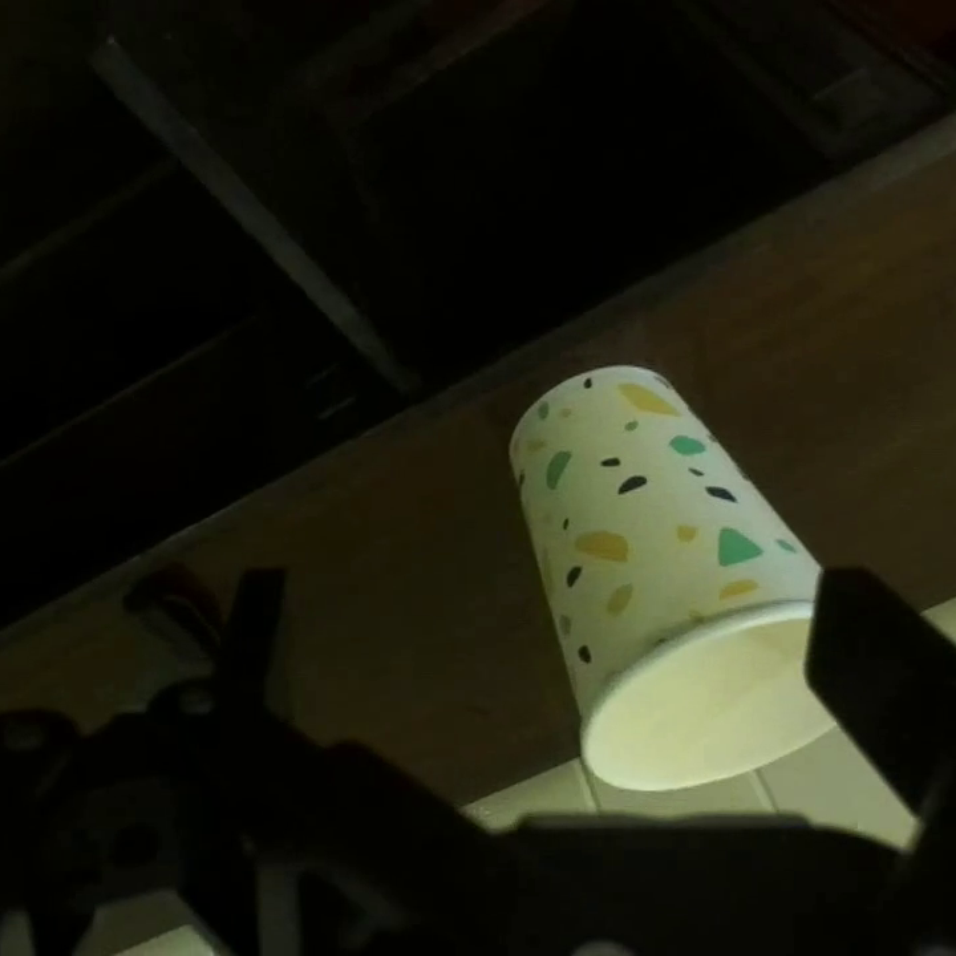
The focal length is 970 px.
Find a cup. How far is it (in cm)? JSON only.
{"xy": [679, 572], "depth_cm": 24.7}
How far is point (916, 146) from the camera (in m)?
0.282
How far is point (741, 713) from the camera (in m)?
0.277
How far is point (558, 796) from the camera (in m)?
0.523
